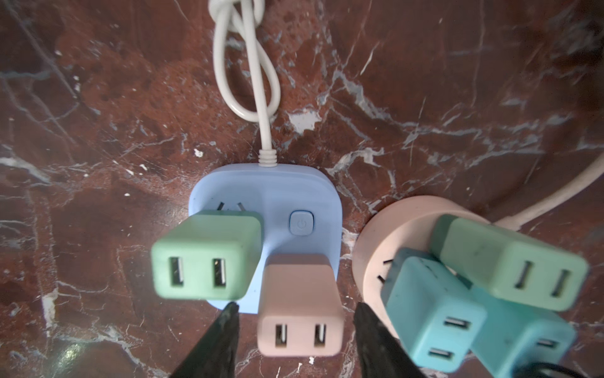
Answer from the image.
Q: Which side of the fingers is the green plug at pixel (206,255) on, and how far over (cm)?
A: 3.5 cm to the left
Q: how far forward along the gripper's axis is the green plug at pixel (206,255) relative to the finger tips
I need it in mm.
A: 7 mm
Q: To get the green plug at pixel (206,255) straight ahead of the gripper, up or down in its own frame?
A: Up
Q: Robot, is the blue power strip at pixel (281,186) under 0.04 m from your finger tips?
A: Nope
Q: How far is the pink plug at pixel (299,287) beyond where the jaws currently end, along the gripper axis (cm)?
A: 1.4 cm
